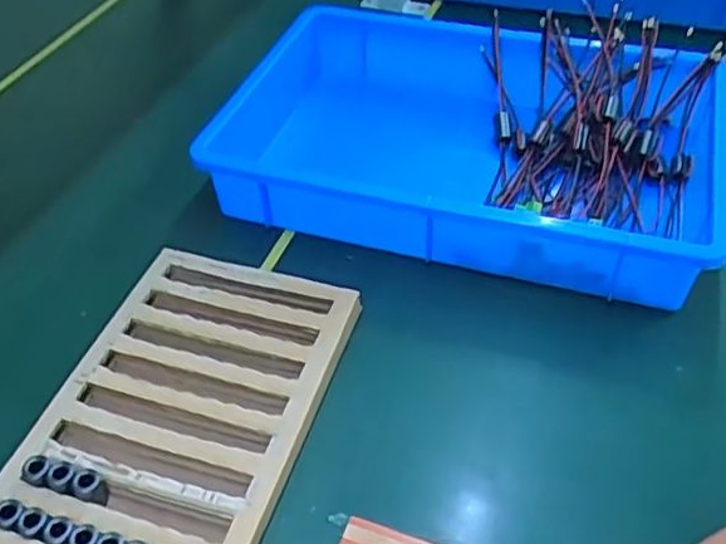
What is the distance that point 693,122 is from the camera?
71.8cm

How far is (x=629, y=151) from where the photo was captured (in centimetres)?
68.1

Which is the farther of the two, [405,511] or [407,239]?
[407,239]

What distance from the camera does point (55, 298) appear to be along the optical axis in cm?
71.3

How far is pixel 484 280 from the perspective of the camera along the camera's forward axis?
1.994 feet

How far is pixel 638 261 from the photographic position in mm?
538

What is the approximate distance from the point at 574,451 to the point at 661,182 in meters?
0.304

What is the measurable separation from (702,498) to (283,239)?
37.5cm

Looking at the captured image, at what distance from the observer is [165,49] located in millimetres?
894

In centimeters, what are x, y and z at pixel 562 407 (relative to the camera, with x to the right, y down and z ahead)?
(14.1, 9.6, 51.8)

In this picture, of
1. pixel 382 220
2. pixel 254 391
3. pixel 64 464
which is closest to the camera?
pixel 64 464

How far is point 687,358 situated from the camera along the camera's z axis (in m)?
0.547

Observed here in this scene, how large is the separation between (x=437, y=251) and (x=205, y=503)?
26.7cm

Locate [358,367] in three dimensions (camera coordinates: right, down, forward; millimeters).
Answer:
(-3, 70, 533)

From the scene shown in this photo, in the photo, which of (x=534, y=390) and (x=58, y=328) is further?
(x=58, y=328)

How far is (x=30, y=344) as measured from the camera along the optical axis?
67.5cm

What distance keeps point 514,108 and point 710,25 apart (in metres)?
0.323

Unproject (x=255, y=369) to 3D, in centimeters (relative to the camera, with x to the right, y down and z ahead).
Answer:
(-7.8, 7.1, 52.6)

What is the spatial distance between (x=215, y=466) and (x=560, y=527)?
0.222 metres

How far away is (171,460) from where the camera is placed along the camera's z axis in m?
0.481

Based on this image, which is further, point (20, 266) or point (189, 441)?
point (20, 266)

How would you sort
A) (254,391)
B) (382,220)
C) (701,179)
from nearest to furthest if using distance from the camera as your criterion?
(254,391) < (382,220) < (701,179)

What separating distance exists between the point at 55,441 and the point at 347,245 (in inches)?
10.83
